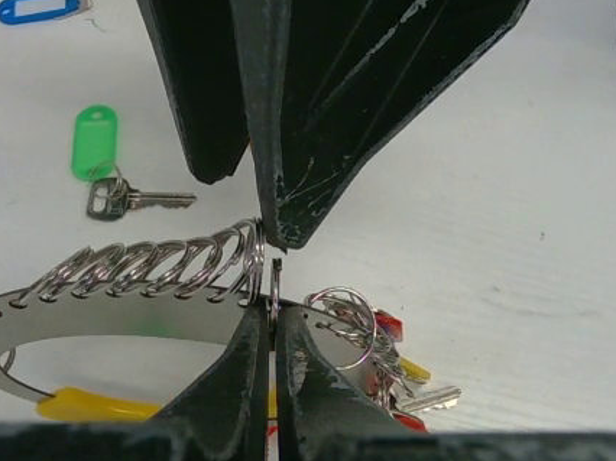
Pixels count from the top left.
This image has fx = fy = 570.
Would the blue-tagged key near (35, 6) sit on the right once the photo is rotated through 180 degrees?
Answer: Yes
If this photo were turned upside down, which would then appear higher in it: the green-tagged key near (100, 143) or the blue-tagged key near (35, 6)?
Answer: The green-tagged key
